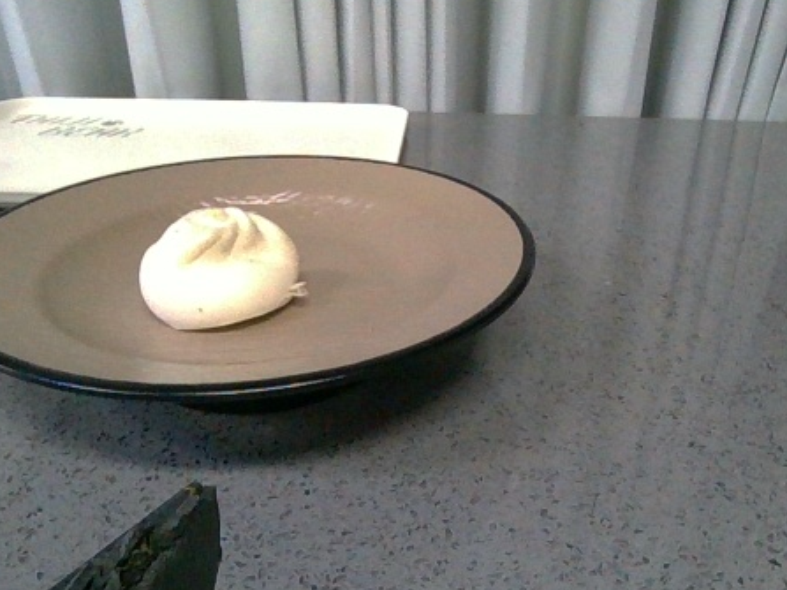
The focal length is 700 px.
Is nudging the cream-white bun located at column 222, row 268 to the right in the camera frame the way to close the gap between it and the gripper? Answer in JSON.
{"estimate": "yes"}
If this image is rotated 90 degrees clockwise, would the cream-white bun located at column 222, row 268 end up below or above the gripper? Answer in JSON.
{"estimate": "above"}
